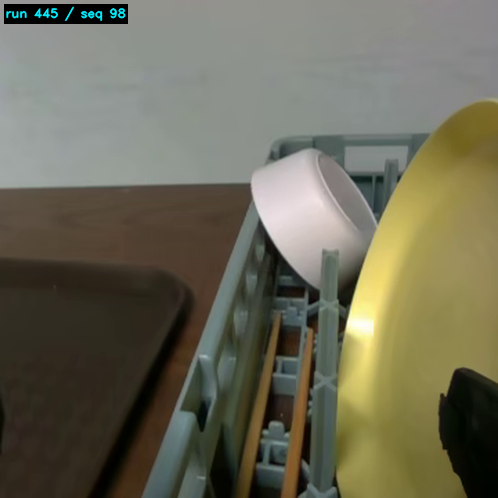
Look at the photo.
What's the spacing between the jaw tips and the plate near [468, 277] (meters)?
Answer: 0.166 m
